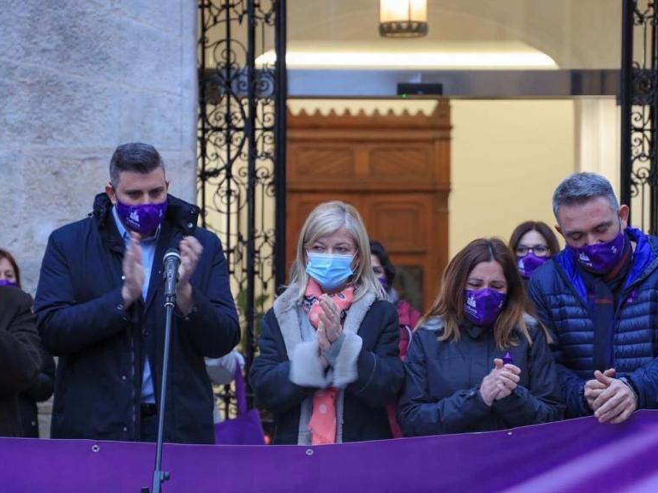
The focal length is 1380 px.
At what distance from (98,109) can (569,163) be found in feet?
20.7

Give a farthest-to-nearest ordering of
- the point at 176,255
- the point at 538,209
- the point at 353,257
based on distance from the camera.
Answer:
the point at 538,209 > the point at 353,257 > the point at 176,255

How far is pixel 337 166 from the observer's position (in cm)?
1320

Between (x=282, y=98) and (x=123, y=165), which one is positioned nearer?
(x=123, y=165)

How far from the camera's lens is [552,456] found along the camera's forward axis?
4.56 m

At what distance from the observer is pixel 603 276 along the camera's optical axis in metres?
5.08

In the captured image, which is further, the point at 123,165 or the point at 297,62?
the point at 297,62

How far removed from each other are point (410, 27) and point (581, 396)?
4.32 m

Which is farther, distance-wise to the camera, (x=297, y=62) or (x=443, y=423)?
(x=297, y=62)

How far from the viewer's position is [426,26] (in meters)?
8.84

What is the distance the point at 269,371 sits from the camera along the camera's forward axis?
5.01 metres

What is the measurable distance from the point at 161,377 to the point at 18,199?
2.64 meters

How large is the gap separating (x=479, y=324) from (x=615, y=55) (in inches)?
151

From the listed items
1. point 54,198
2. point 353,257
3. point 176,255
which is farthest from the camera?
point 54,198

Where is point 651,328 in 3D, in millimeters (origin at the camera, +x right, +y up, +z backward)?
(1171, -297, -5002)

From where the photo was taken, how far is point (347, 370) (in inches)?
193

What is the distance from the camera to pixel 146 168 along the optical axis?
16.1 ft

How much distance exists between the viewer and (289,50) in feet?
28.9

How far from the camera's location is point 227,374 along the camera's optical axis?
6759 millimetres

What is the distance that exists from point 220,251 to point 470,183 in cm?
886

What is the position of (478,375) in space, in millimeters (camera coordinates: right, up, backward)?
(534, -461, -4935)

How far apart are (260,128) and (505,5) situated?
7.10 feet

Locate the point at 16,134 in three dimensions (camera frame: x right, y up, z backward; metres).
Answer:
(-1.61, 0.58, -7.18)
